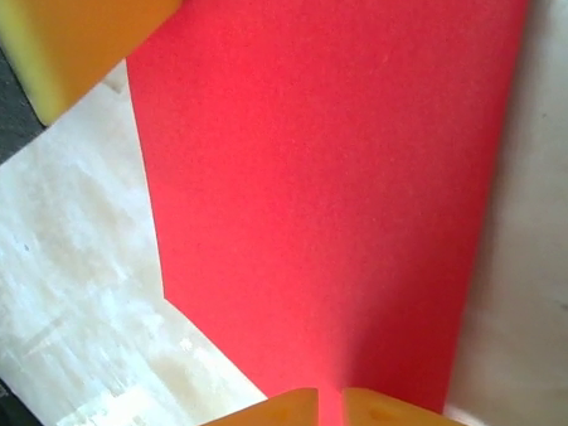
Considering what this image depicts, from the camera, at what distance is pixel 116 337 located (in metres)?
0.20

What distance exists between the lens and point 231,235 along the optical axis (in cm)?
11.9

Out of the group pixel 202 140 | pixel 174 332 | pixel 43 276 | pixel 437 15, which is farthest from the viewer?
pixel 43 276

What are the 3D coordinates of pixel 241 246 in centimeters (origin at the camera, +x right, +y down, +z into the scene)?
(-1.0, 0.8, 11.7)

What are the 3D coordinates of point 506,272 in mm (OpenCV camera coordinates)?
(35, 9, 74)

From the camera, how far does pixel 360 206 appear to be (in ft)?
0.29

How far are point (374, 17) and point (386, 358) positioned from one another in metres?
0.06

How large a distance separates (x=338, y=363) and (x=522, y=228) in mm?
54

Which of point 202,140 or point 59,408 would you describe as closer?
point 202,140

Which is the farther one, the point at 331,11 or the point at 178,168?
the point at 178,168

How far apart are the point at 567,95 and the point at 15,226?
231 millimetres

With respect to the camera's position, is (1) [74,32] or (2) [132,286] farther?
(2) [132,286]

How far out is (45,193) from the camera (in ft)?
0.63

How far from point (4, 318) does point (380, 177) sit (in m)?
0.30

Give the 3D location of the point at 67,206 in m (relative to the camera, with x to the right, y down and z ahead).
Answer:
(-0.077, -0.002, 0.183)

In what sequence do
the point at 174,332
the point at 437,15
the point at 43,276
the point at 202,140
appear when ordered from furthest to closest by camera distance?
1. the point at 43,276
2. the point at 174,332
3. the point at 202,140
4. the point at 437,15

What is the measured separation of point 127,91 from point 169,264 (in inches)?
1.90

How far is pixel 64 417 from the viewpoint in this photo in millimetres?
303

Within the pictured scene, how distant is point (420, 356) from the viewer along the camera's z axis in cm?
9.1

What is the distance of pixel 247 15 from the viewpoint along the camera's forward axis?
8.9cm

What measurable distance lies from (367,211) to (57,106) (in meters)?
0.05

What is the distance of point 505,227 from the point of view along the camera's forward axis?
0.07m

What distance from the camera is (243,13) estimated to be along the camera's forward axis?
9.0 centimetres
